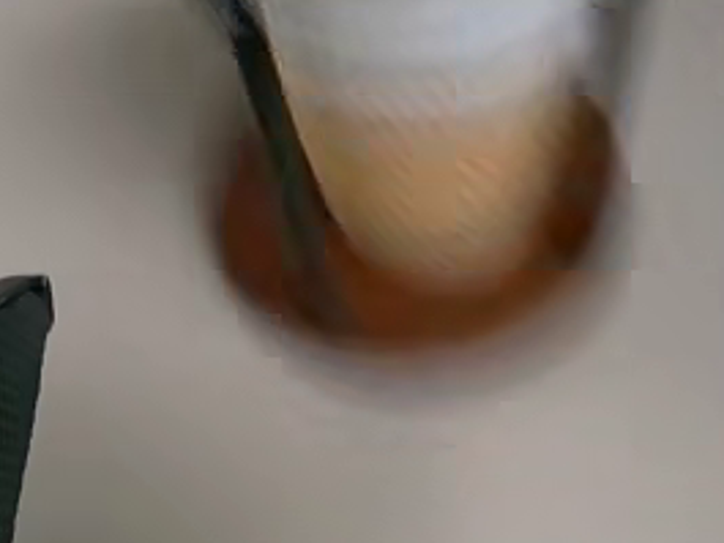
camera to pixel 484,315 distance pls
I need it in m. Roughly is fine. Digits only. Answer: 0.25
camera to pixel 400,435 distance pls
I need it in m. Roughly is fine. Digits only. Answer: 0.23
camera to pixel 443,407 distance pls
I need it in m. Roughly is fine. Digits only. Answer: 0.24
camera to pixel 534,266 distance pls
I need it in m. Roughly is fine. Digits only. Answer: 0.26
